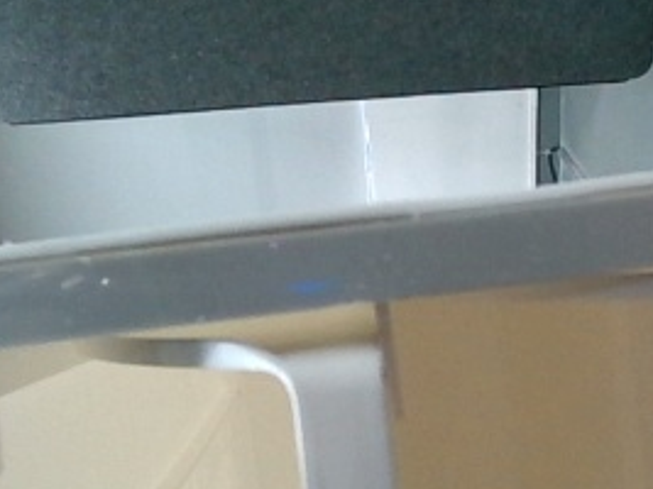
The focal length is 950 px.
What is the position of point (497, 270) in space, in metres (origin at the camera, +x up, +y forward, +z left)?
(-0.003, 0.126, -0.023)

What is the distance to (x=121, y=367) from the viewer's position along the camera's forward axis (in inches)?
9.36

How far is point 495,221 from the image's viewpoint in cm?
12.5

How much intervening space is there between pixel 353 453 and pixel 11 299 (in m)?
0.048

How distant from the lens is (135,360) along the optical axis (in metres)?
0.148

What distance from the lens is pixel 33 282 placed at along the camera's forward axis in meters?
0.125

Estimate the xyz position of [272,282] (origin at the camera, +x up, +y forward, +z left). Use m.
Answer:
(-0.005, 0.125, 0.007)

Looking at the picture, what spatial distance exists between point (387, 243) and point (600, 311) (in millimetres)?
71

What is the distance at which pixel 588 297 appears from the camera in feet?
0.445

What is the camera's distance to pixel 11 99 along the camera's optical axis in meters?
2.687

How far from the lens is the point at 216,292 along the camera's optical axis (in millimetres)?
125

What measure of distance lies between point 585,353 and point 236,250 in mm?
87

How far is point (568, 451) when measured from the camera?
184 mm

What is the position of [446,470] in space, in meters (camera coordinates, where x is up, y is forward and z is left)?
(-0.045, 0.187, -0.024)

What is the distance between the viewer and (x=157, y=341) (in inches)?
5.70
